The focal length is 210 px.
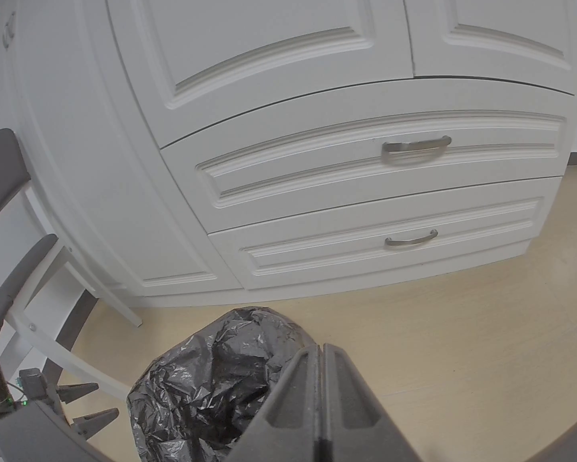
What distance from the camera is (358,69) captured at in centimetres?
21.7

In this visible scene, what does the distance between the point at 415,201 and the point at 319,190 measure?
0.172 meters

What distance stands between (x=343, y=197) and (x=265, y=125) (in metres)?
0.165

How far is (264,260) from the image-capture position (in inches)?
17.57

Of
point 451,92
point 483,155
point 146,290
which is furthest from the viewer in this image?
point 146,290

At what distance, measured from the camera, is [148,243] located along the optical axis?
457 millimetres

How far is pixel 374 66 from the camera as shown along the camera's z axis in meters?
0.210

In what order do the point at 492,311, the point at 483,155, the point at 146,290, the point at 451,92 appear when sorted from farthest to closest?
the point at 146,290 → the point at 492,311 → the point at 483,155 → the point at 451,92

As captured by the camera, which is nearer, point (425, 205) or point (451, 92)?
point (451, 92)

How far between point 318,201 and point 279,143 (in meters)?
0.115

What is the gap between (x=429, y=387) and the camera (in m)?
0.269

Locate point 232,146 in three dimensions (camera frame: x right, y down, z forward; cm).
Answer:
(-8.6, -12.8, 30.2)

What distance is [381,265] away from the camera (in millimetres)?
421

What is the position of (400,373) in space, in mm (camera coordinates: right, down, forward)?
(212, 280, 314)

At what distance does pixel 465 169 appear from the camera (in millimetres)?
266

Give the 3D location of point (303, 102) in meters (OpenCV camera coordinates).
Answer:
(0.016, -0.171, 0.252)

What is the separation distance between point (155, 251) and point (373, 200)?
1.650 ft

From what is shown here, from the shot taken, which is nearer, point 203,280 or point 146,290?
point 203,280

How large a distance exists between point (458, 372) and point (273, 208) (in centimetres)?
47.7

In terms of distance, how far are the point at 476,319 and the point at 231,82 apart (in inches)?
25.02

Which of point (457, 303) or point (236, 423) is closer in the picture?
point (236, 423)

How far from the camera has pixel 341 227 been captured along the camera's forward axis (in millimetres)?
372

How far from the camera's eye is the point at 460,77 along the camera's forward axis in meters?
0.188
